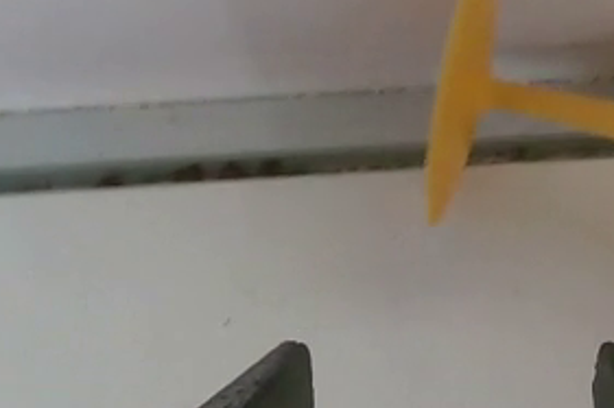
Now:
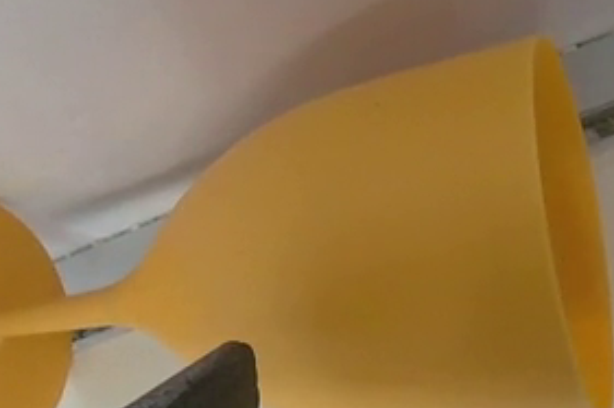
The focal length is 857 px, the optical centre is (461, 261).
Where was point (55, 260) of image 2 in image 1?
hidden
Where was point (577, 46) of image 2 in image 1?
out of view
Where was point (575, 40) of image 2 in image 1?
out of view
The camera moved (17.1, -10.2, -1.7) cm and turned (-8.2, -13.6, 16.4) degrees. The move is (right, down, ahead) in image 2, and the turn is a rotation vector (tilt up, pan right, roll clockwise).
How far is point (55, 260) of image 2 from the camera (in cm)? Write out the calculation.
Match in image 1: hidden, so can't triangulate
Estimated depth ≈ 27.8 cm
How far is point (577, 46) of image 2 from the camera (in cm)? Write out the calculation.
Match in image 1: out of view, so can't triangulate
Estimated depth ≈ 24.8 cm
